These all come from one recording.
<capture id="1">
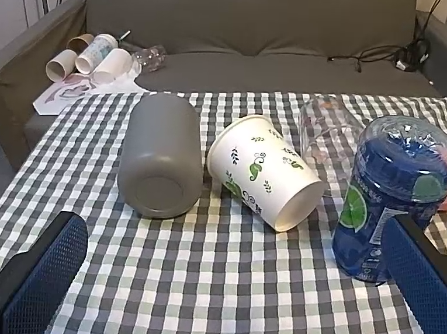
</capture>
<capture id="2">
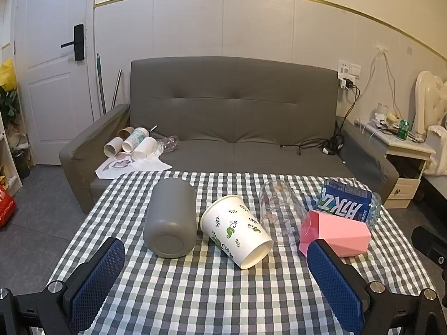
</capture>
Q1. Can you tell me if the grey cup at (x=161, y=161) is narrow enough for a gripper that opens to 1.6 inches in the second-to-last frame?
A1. No

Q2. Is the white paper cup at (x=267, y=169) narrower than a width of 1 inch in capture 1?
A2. No

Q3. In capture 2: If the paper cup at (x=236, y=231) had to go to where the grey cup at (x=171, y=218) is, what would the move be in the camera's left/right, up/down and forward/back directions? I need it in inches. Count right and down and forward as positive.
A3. [-3.1, -0.6, 0.1]

